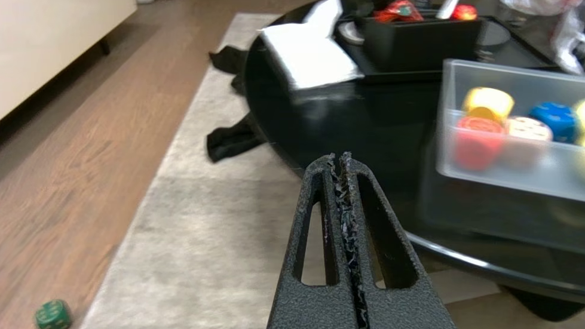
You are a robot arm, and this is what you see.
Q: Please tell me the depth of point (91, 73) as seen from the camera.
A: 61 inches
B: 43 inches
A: A
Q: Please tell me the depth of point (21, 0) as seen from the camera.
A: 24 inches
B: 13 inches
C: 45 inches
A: C
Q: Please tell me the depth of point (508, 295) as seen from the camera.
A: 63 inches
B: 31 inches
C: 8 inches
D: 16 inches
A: B
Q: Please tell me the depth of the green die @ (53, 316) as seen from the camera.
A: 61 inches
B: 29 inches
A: B
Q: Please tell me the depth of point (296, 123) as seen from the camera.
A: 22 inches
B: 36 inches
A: A
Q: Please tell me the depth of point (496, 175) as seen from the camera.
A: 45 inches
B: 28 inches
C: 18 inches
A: C
